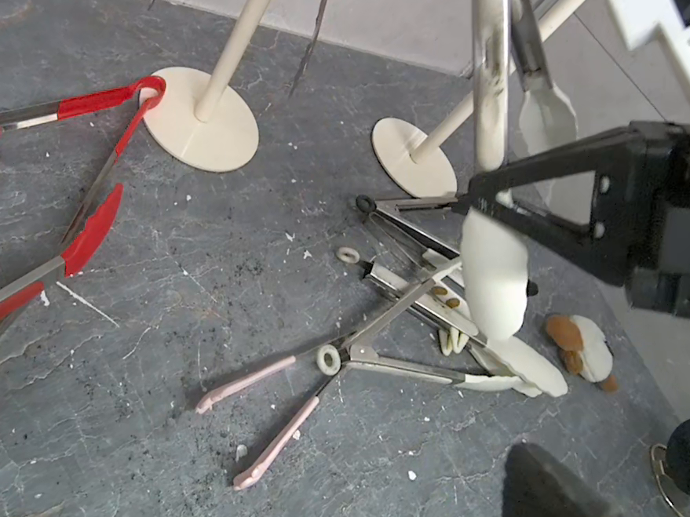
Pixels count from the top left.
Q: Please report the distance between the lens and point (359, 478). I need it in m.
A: About 0.458 meters.
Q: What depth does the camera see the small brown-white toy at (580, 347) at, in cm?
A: About 67.7 centimeters.
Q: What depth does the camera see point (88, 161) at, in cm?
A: About 44.0 centimeters.
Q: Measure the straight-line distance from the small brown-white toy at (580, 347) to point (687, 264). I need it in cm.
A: About 45.0 centimeters.
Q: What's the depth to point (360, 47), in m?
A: About 0.849 meters.
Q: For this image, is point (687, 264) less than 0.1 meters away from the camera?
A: No.
